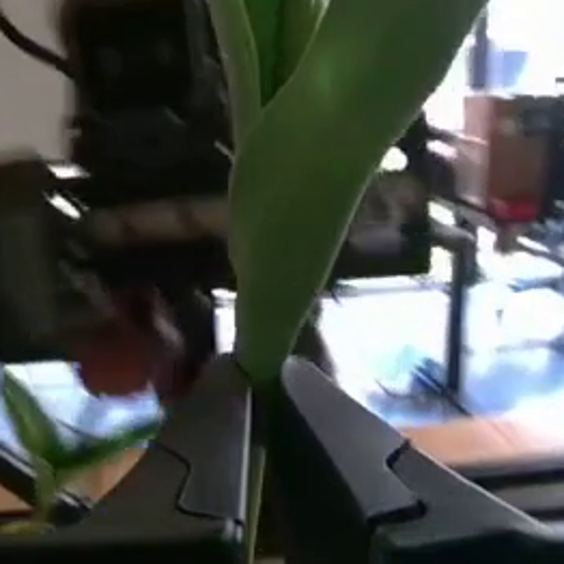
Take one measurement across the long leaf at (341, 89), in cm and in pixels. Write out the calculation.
True size ≈ 1.5 cm
Endpoints: (299, 65), (403, 126)
Size in the image = √((403 − 299)² + (126 − 65)²) = 121 px
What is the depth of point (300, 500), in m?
0.083
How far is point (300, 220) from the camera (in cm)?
9.1
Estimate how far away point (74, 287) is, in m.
0.225
